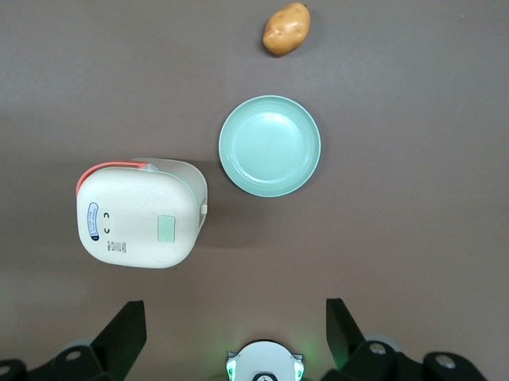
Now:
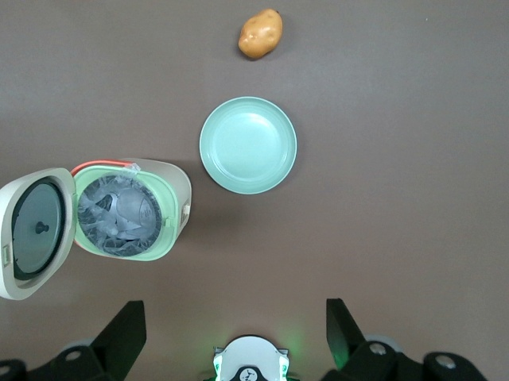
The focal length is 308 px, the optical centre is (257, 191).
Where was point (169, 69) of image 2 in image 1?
[187, 64]
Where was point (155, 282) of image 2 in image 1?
[168, 285]
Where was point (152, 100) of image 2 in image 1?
[169, 97]
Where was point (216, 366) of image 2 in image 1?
[229, 370]
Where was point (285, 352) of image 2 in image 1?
[299, 358]
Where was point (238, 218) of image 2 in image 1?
[256, 221]
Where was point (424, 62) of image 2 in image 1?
[457, 61]
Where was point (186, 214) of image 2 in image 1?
[203, 217]
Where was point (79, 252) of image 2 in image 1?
[88, 255]
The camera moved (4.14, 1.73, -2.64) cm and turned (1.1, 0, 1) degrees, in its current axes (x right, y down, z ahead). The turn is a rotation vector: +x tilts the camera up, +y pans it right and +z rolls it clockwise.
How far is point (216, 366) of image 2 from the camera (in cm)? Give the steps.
Match in image 1: (229, 370)
Lens distortion: small
With the camera's turn undone = (229, 370) rotated by (-1.1, 0, -1) degrees = (232, 378)
Shift in x = 232 - 216 = 16 px
Pixels from centre = 232 - 257 = -25 px
Depth = (focal length · move right - pixels from centre · move ahead) / shift = (308 · 4.14 - (-25) · (-2.64)) / 16 = (1275.12 - 66) / 16 = 1209.12 / 16 = 75.6 cm
